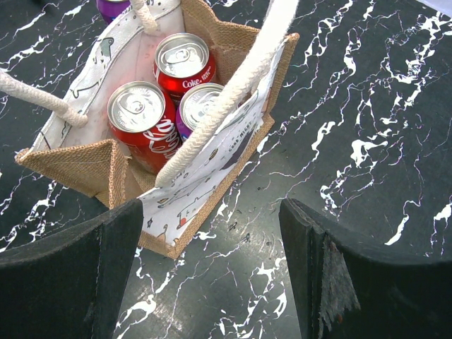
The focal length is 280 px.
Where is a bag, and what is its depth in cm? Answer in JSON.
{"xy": [75, 151], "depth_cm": 20.4}
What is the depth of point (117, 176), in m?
0.202
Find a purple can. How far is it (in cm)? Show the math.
Position in the image: (196, 100)
Edges: (178, 128), (209, 82)
Size in pixels = sqrt((209 - 178)^2 + (128 - 82)^2) = 55 px
True size ≈ 5.3 cm
Distance = focal length * true size / size in pixels = 280 * 5.3 / 55 = 27.0 cm
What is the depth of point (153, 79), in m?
0.305
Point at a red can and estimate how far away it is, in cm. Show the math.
Position in the image: (142, 111)
Edges: (123, 142), (171, 100)
Size in pixels = sqrt((171 - 123)^2 + (142 - 100)^2) = 64 px
True size ≈ 5.9 cm
Distance = focal length * true size / size in pixels = 280 * 5.9 / 64 = 25.8 cm
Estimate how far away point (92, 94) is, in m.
0.239
